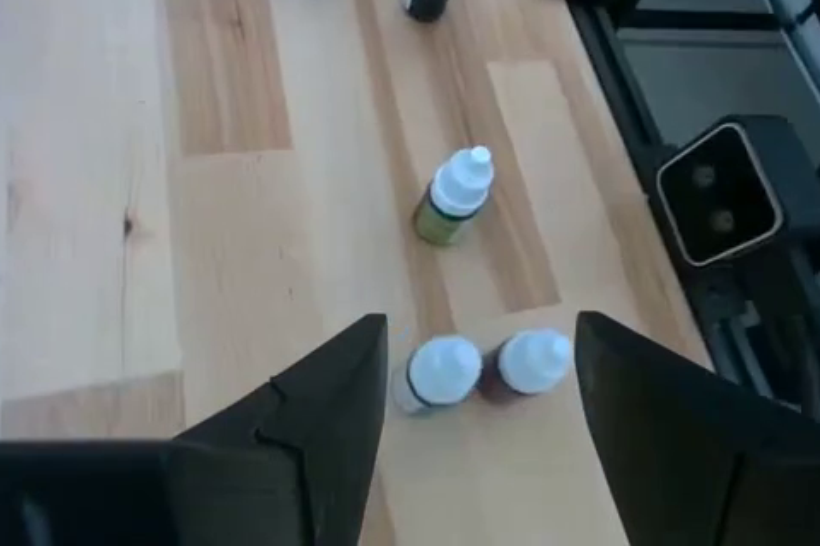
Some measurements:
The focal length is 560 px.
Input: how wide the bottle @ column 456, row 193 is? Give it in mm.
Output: 18 mm
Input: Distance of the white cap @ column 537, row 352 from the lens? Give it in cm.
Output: 15.2 cm
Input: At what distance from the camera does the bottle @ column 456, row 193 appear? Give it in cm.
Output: 17.3 cm
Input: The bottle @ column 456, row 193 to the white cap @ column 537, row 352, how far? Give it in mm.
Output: 54 mm
